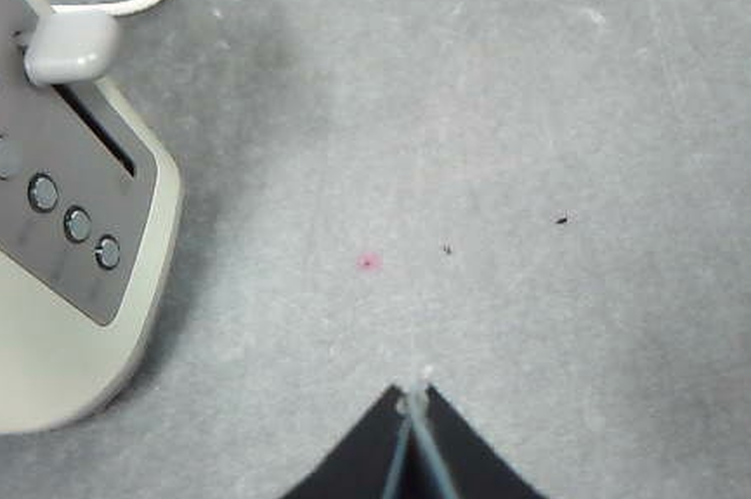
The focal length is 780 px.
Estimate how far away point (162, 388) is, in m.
0.342
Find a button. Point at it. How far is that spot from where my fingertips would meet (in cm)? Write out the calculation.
Where the fingertips would meet: at (424, 399), depth ≈ 13.4 cm
Button: at (4, 155), depth ≈ 25.3 cm
Forward = object depth - fingertip depth = 25.3 - 13.4 = 11.9 cm
Right of the fingertips ≈ -13.5 cm
Down from the fingertips ≈ -5.6 cm
Distance = √(forward² + right² + down²) = √(11.9² + (-13.5)² + (-5.6)²) = 18.8 cm
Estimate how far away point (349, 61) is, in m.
0.417
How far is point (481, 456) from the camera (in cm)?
10.3
